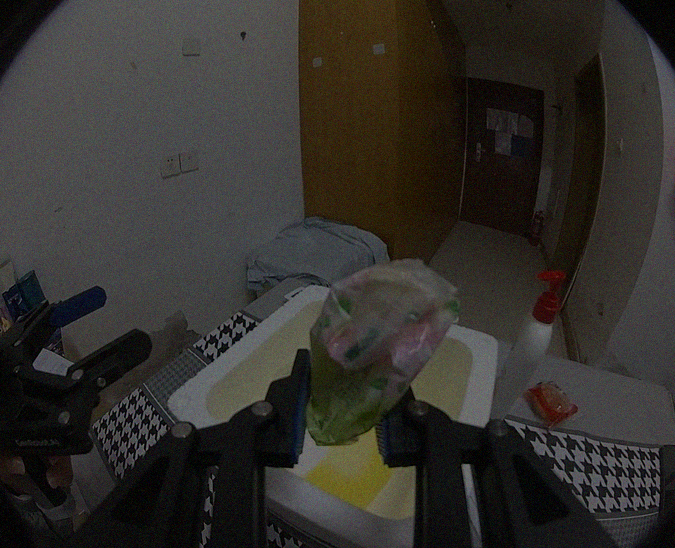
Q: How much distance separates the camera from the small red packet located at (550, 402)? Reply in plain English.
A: The small red packet located at (550, 402) sits about 9.7 inches away.
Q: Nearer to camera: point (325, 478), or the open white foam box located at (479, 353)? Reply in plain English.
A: It looks like the open white foam box located at (479, 353) is nearer.
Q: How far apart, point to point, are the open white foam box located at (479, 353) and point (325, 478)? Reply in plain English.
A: Roughly 7.0 inches.
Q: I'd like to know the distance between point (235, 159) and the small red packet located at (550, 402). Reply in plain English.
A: roughly 52.4 inches
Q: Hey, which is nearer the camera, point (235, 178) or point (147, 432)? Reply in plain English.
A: That's point (147, 432).
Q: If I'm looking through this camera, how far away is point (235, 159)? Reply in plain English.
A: It's about 43.1 inches away.
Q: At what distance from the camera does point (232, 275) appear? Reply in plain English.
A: 49.8 inches, roughly.
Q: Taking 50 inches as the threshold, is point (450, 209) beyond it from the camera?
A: yes
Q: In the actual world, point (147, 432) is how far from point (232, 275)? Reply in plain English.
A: Straight line: 42.2 inches.
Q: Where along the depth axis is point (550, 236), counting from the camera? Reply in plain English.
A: Roughly 90.1 inches from the viewpoint.
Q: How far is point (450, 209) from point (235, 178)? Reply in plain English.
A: About 94.5 inches apart.
